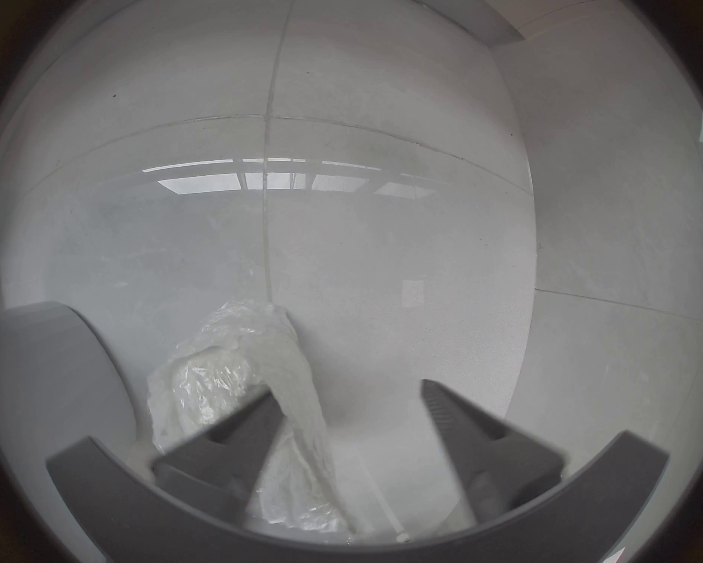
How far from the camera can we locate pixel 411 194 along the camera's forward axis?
0.18m

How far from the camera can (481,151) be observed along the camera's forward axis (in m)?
0.22

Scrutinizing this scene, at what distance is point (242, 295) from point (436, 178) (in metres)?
0.23

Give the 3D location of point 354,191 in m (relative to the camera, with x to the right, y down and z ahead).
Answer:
(0.003, -0.078, 0.159)

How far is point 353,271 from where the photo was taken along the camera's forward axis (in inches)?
6.57

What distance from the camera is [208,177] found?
117mm

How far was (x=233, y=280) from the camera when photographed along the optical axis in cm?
13.3

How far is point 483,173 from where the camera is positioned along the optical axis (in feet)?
0.72

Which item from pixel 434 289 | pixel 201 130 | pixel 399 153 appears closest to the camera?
pixel 201 130

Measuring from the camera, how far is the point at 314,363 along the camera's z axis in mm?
163

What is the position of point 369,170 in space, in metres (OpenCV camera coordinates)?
(0.016, -0.101, 0.162)

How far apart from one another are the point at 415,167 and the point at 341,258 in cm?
12.5

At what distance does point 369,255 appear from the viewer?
17.0 cm

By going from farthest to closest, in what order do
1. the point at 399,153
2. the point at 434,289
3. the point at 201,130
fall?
the point at 434,289
the point at 399,153
the point at 201,130

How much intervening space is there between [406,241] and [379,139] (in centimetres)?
10.4

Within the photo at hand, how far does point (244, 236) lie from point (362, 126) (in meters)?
0.15

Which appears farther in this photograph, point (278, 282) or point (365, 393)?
point (365, 393)

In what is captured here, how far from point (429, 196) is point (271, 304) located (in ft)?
0.61

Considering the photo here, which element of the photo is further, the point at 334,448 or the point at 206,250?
the point at 334,448

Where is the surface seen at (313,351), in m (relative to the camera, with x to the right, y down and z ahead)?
(-0.033, 0.060, 0.161)

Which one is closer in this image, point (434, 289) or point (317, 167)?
point (317, 167)

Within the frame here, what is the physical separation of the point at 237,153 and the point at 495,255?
0.33m

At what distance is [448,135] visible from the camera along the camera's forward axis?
19.3 cm
